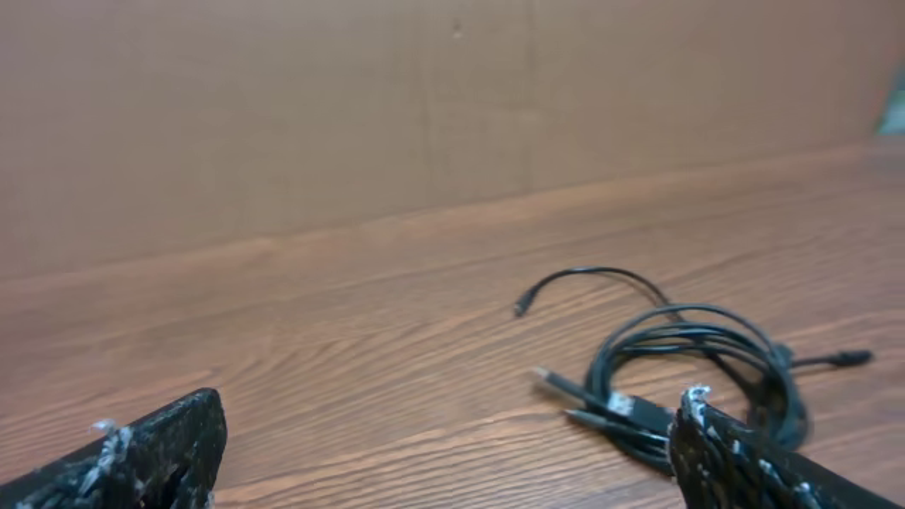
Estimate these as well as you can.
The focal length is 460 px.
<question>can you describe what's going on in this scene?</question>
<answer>a black cable is coiled up on a wood-grain surface, with a few of its ends sticking out. a plain tan panel stands behind it, and two dark gripper fingers poke in from the bottom corners. there's also a bit of something greenish at the right edge.</answer>
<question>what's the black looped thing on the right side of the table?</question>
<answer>a coiled cable</answer>
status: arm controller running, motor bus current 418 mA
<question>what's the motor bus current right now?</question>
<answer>418 mA</answer>
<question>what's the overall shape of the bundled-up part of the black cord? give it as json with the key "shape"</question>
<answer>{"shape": "ring"}</answer>
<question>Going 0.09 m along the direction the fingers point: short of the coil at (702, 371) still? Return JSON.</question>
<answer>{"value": true}</answer>
